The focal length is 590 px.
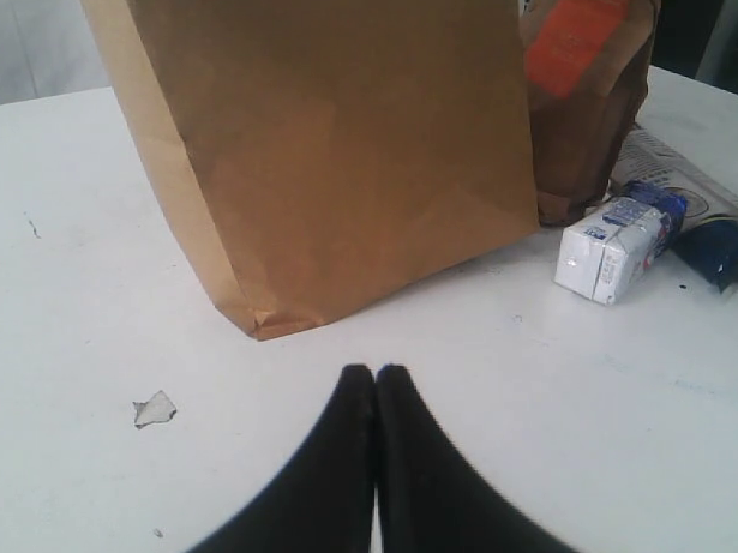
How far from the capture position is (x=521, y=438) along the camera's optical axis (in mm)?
305

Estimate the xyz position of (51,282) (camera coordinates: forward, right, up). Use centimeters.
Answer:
(38.9, -20.8, -0.4)

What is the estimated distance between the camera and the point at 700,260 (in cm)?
41.4

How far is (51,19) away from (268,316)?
529 millimetres

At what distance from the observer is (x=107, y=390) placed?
1.052 ft

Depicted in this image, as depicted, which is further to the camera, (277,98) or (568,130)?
(568,130)

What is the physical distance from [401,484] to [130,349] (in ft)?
1.00

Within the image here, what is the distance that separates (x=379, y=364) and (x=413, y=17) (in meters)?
0.19

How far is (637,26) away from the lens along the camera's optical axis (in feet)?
1.18

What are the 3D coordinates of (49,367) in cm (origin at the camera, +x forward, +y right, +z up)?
(33.1, -17.6, -5.0)

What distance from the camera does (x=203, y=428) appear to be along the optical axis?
0.30 meters

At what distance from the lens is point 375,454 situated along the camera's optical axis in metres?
0.09

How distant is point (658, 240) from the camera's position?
39.6cm

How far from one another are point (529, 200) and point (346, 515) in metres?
0.32

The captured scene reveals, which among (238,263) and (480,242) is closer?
(238,263)

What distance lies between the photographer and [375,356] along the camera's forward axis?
1.143ft

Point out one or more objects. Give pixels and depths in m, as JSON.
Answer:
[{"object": "small white crumb", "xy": [154, 408], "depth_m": 0.312}]
